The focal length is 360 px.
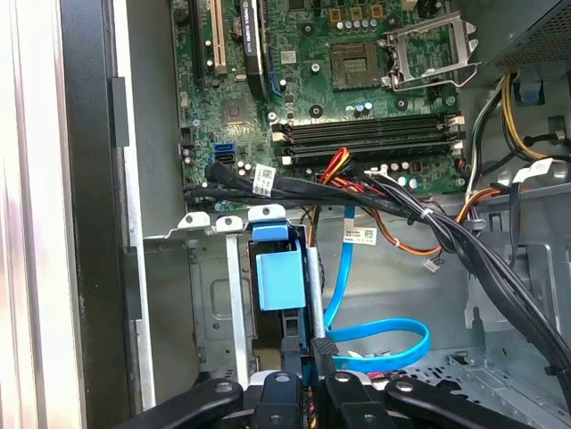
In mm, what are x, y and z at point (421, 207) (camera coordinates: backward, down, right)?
(-240, -7, 94)

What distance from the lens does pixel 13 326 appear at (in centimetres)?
32.4

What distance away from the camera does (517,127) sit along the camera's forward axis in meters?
0.316

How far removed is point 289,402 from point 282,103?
262 mm

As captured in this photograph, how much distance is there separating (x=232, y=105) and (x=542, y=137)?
0.278 m

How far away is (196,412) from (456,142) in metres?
0.270

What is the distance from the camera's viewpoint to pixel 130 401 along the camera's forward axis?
0.482ft

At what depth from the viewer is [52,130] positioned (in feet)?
1.086

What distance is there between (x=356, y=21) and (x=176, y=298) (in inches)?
10.87

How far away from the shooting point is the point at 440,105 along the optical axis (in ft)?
1.013

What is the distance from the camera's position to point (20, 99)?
0.332 meters

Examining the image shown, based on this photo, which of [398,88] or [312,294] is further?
[398,88]

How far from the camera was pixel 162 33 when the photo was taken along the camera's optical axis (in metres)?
0.285

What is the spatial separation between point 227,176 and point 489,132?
23.8cm

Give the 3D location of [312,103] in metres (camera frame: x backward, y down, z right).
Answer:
(-0.310, -0.101, 0.026)

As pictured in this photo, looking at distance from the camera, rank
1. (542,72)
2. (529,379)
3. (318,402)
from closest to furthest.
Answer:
(318,402)
(529,379)
(542,72)

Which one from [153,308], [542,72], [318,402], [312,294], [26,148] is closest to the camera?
[318,402]

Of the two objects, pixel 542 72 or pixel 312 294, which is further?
pixel 542 72

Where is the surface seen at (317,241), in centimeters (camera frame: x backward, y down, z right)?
(-31.8, 2.1, 3.0)

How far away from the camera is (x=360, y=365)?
16.1 cm

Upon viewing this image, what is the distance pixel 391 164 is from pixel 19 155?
34.2 centimetres

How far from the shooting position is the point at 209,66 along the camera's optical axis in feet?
0.997

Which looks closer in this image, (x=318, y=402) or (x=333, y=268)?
(x=318, y=402)
